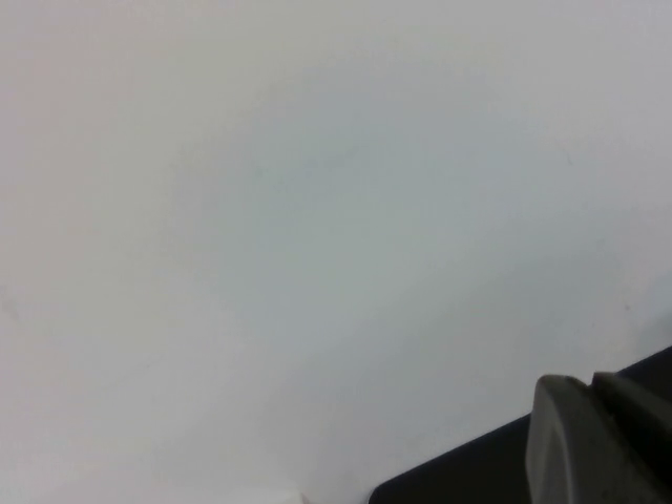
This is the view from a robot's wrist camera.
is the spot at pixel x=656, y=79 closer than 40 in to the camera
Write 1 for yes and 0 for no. 1
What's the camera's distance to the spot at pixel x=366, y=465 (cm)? about 85.8 cm
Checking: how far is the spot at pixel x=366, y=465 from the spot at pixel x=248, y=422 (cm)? about 19.0 cm
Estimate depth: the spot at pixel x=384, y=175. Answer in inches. about 25.1 in
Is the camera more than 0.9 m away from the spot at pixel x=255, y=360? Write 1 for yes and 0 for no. 0
